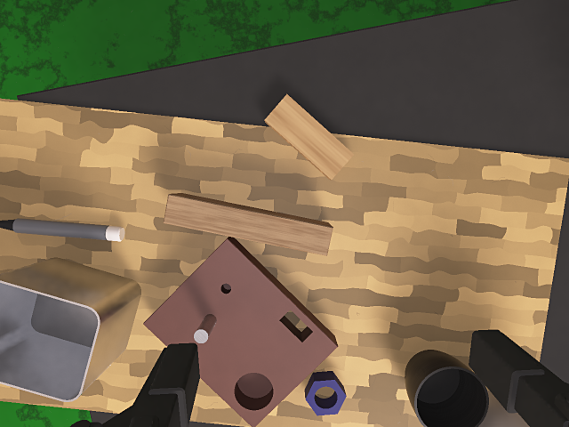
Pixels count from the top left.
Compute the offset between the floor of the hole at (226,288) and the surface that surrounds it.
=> 1.3 centimetres
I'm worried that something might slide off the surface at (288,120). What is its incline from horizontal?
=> 0 degrees
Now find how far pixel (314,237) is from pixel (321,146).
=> 8.1 centimetres
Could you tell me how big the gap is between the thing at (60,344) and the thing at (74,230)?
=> 2.1 centimetres
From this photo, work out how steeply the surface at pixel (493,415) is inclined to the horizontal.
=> 86 degrees
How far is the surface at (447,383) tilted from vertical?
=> 90 degrees
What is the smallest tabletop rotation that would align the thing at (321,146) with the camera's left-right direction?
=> 41 degrees
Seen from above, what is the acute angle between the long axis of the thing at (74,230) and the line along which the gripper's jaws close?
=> 6 degrees
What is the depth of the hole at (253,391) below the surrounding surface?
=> 2.0 centimetres
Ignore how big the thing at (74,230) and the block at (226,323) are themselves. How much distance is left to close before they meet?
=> 6.6 centimetres
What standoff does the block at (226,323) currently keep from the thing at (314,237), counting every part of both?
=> 0.5 centimetres
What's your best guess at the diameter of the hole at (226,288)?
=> 0.9 centimetres
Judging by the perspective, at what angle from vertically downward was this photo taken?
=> 4 degrees
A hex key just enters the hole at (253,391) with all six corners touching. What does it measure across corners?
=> 3.4 centimetres
